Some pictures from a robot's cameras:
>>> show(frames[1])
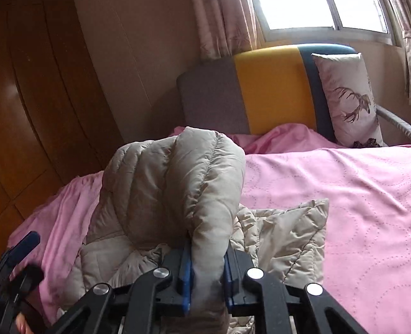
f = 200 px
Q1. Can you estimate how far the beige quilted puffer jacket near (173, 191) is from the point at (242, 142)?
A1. About 0.95 m.

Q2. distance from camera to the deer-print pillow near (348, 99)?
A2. About 0.75 m.

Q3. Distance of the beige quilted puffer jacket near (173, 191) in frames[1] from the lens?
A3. About 0.13 m.

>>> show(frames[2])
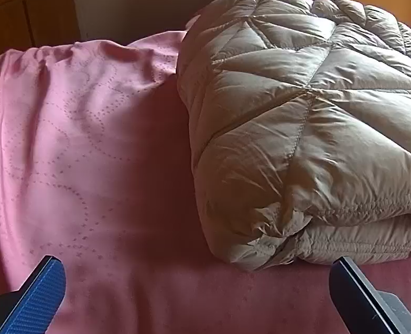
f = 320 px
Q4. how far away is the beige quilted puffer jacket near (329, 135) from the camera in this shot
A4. About 0.16 m.

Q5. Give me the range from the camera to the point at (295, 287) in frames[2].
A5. About 0.20 m.

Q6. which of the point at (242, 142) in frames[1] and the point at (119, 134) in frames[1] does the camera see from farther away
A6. The point at (119, 134) in frames[1].

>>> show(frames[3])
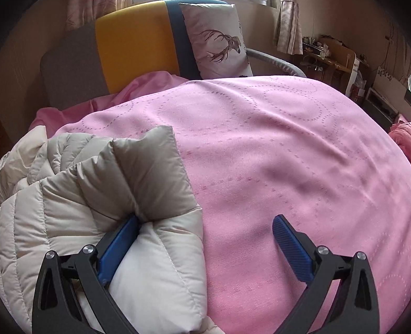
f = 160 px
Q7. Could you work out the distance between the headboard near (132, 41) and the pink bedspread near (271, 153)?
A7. About 0.84 m.

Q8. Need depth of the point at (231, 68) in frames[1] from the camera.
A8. About 1.03 m.

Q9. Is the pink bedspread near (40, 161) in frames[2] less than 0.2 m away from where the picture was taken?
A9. No.

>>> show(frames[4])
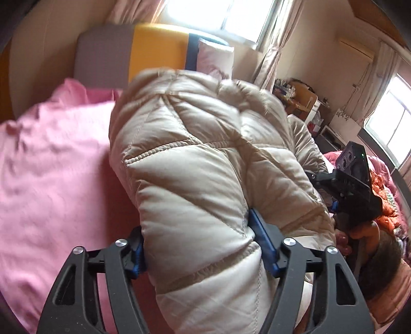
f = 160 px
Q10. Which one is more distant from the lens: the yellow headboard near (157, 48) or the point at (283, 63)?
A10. The point at (283, 63).

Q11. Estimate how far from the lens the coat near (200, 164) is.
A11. About 0.09 m.

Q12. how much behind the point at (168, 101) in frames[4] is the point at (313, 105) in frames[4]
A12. About 1.55 m.

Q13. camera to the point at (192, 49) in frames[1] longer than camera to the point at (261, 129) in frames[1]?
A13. Yes.

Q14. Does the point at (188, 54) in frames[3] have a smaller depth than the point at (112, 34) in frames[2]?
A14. Yes.

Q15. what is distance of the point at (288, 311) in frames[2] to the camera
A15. About 0.19 m.

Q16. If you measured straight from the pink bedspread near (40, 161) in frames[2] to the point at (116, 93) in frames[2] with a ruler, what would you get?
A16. About 0.19 m.

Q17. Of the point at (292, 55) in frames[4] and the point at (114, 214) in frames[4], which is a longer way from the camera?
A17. The point at (292, 55) in frames[4].

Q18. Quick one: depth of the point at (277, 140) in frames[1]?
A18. About 0.93 m.

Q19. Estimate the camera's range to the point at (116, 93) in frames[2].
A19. About 0.47 m.

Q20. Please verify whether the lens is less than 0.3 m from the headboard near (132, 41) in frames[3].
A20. No.

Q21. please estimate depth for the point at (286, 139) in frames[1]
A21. About 0.90 m.

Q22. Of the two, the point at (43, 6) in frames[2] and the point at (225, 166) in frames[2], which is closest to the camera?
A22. The point at (225, 166) in frames[2].

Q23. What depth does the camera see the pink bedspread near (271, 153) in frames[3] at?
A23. About 0.15 m.

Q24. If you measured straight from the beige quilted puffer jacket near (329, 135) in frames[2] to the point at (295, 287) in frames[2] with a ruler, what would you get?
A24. About 0.11 m.

